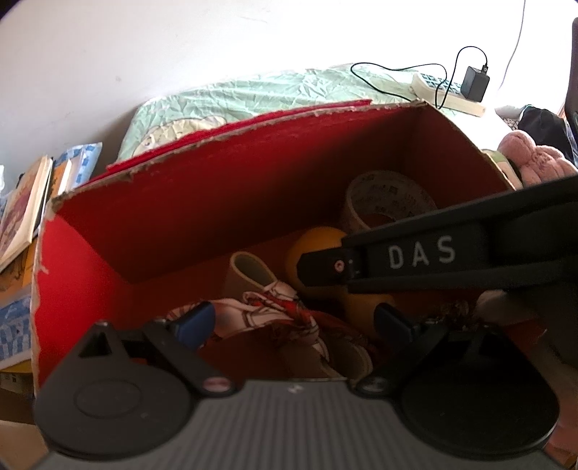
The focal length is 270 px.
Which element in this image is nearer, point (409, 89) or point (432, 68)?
point (409, 89)

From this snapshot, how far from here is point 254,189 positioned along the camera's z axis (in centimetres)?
19.1

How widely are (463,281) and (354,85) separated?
1.648ft

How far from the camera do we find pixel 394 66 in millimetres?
510

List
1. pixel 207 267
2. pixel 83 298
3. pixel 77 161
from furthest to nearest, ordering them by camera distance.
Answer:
pixel 77 161 > pixel 207 267 > pixel 83 298

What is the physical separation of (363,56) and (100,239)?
0.591 metres

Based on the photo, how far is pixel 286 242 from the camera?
252 mm

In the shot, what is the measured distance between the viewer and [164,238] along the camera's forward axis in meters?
0.194

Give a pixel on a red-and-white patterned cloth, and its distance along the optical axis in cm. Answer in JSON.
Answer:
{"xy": [275, 318], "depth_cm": 14.7}

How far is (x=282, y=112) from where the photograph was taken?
155 millimetres

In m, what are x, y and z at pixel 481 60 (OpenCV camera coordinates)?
(0.533, -0.519, 0.508)

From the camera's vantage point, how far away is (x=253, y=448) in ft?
0.127

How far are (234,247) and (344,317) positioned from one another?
11.6 cm

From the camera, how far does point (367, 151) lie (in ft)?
0.664

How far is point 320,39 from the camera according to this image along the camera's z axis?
0.431 metres

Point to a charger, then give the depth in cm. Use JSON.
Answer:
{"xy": [476, 83], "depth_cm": 35.5}

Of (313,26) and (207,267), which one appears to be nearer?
(207,267)

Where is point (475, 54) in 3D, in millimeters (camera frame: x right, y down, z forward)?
(496, -519, 489)

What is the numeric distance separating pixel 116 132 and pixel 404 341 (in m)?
0.623
